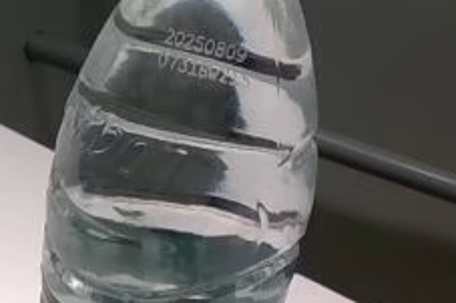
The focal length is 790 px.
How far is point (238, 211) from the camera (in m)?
0.171
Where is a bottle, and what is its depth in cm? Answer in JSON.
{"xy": [185, 157], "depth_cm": 16.3}
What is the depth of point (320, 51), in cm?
83.5
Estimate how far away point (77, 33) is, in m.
0.762
